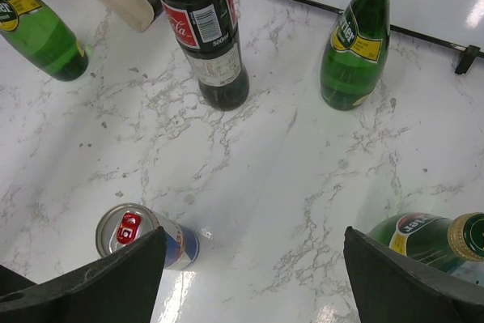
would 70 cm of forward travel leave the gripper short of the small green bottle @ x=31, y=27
No.
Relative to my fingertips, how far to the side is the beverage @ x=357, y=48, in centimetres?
It comes to 9.9 cm right.
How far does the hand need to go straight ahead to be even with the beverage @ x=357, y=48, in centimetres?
About 21.9 cm, forward only.
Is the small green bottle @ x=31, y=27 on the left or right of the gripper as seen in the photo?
Easy: left.
